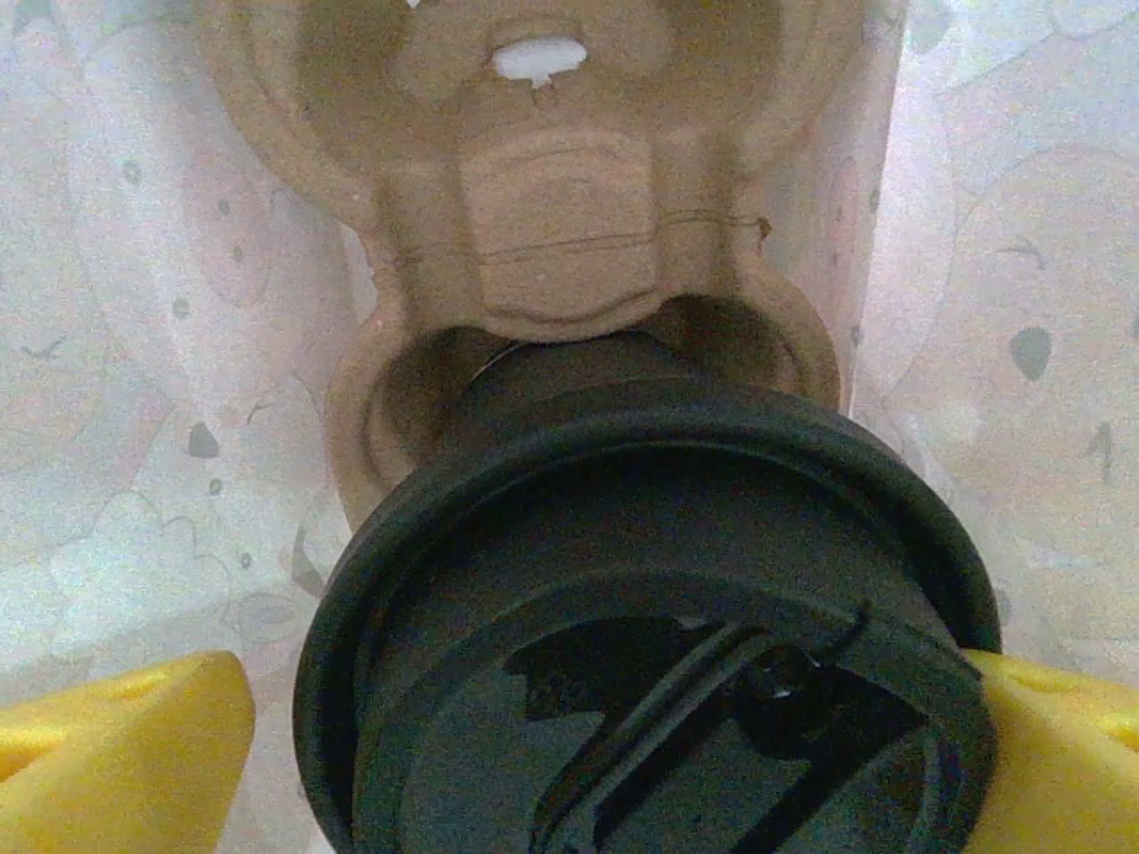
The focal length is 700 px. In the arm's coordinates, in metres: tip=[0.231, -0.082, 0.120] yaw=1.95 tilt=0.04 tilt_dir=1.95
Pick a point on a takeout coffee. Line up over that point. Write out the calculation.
Takeout coffee: at (639, 588)
Spot straight below the gripper: (582, 686)
Offset right in the picture ~ 0.006 m
Offset up in the picture ~ 0.028 m
Picture right, in the arm's axes = (cos(yaw), sin(yaw)) = (cos(1.95), sin(1.95)) = (-0.370, 0.929)
Picture up, in the arm's axes = (-sin(yaw), cos(yaw)) = (-0.929, -0.370)
Move = offset right * picture right + offset up * picture up = 0.006 * (-0.370, 0.929) + 0.028 * (-0.929, -0.370) = (-0.028, -0.005) m
Target = tip + move = (0.231, -0.082) + (-0.028, -0.005) = (0.203, -0.087) m
Distance to move = sqrt((-0.028)**2 + (-0.005)**2) = 0.028 m
Lined up to begin with (within 0.02 m)? 0.028 >= 0.02, so no
